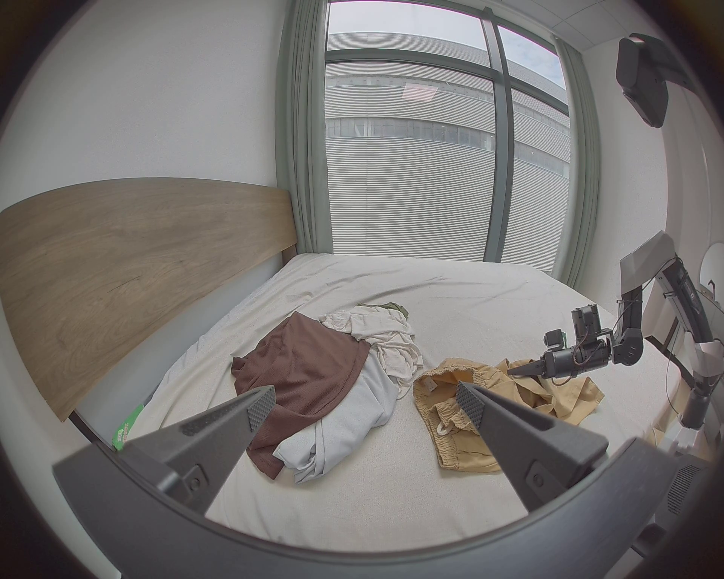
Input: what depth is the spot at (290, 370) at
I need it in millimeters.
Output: 363
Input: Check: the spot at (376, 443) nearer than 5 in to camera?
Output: no
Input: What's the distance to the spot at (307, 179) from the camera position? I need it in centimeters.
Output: 119.4
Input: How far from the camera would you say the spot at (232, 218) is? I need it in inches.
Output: 27.1
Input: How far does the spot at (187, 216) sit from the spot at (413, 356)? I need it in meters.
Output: 0.774
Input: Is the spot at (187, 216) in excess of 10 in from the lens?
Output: yes
